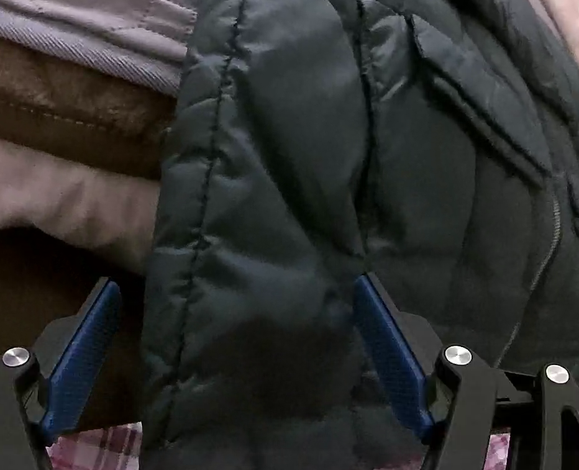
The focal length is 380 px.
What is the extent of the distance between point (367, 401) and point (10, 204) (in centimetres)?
15.9

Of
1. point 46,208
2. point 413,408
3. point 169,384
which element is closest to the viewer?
point 413,408

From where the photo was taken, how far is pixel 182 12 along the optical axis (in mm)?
143

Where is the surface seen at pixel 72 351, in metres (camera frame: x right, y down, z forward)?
(-0.048, 0.028, 0.073)

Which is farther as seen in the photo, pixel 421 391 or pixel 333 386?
pixel 333 386

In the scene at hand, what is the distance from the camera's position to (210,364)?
0.347 ft

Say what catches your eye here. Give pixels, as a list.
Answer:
- dark green puffer jacket (335, 100)

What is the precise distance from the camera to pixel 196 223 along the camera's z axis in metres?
0.111

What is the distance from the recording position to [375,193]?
0.460 feet

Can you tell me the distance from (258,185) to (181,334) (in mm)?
50

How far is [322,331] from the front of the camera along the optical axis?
4.67 inches

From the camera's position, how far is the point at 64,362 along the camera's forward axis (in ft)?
0.225

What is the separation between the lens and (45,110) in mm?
114

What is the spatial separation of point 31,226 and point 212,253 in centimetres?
8.7

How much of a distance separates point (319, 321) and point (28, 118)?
0.420 ft

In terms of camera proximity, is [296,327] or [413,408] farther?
[296,327]

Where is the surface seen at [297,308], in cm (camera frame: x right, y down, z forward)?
(0.3, 2.2, 11.3)

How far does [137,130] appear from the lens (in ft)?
0.431
